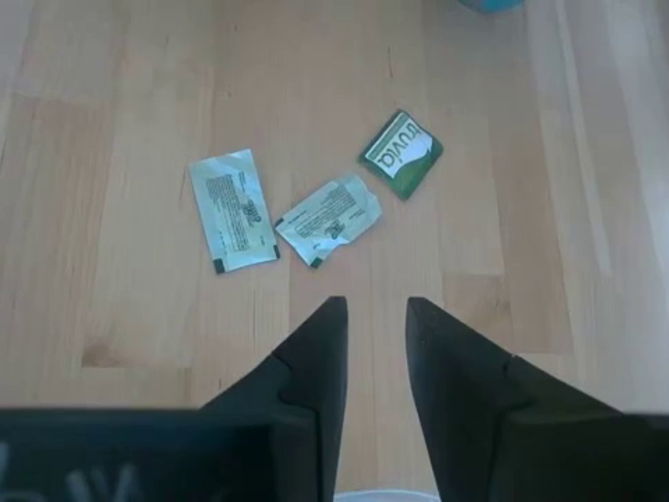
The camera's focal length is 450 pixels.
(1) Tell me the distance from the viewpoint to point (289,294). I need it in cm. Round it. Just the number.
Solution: 24
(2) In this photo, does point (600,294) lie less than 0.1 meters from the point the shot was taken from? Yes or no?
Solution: No.
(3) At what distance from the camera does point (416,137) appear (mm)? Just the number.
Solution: 291
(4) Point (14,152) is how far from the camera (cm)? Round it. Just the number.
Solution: 21
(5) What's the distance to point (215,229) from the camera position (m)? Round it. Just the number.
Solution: 0.23
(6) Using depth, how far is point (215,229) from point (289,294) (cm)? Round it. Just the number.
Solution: 5
